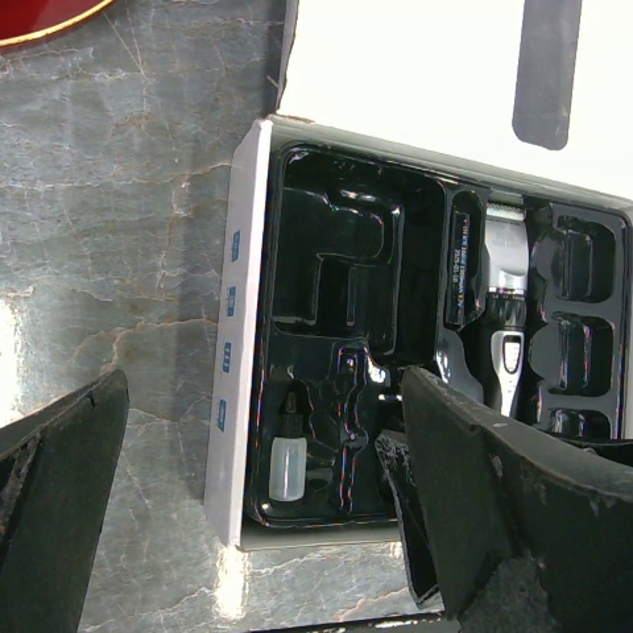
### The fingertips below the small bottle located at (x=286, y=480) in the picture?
no

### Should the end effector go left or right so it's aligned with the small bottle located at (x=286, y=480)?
right

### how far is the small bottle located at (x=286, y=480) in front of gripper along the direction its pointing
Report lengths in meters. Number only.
0.021

